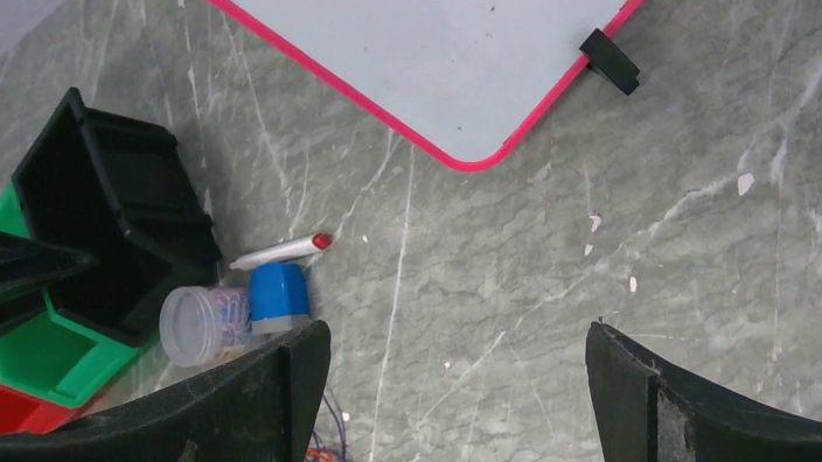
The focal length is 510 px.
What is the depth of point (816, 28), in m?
0.240
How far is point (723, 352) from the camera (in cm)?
25.8
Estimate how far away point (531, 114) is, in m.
0.277
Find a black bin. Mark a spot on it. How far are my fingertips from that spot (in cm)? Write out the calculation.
Where the fingertips would meet: at (456, 334), depth: about 14.9 cm
Black bin: at (131, 196), depth: about 38.1 cm
Ahead = object depth - fingertip depth = 38.1 - 14.9 = 23.2 cm
Right of the fingertips: about -25.6 cm
Down from the fingertips: about -7.5 cm
Straight-line distance = sqrt(ahead^2 + right^2 + down^2) = sqrt(23.2^2 + (-25.6)^2 + (-7.5)^2) = 35.4 cm
